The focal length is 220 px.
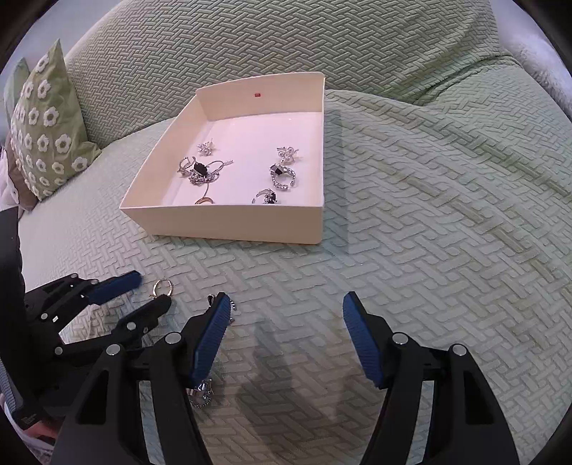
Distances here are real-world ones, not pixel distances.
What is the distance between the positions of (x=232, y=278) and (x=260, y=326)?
0.039 meters

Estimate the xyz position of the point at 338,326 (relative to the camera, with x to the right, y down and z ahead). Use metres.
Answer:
(0.033, 0.051, 0.122)

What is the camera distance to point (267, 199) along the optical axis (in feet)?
0.587

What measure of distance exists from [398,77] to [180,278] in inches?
14.26

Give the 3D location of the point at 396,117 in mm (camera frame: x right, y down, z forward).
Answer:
(124, -133, 191)

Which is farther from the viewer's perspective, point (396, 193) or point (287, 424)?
point (396, 193)

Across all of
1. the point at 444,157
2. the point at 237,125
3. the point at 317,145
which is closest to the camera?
the point at 444,157

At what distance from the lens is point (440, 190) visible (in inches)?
5.37

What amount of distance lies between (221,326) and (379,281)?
0.097 metres

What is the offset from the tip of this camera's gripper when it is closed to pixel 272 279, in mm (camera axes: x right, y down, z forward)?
(-8, -10, 15)

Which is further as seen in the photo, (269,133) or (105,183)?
(105,183)

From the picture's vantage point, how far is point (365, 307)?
12.4 cm

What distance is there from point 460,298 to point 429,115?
18.4 cm

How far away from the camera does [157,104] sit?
30.1 centimetres

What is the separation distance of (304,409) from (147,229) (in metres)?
0.187

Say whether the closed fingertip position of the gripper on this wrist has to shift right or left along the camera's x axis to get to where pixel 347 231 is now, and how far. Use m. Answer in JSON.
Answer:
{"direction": "right", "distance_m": 0.044}

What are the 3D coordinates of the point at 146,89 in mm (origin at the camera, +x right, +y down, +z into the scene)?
(-250, -275, 274)

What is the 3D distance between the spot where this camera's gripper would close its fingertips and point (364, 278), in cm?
5.2

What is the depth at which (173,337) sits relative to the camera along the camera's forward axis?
72mm

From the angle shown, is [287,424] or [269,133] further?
[269,133]

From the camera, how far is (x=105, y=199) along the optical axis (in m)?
0.240

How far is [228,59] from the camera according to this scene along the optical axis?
238 millimetres

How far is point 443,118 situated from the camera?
15.6cm

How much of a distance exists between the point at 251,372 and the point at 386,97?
358 mm

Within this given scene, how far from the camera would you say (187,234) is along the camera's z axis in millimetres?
167

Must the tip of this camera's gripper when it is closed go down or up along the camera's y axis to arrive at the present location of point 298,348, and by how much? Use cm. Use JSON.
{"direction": "down", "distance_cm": 2.8}

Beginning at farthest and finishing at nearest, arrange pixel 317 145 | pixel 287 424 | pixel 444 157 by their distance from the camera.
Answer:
pixel 317 145 > pixel 444 157 > pixel 287 424
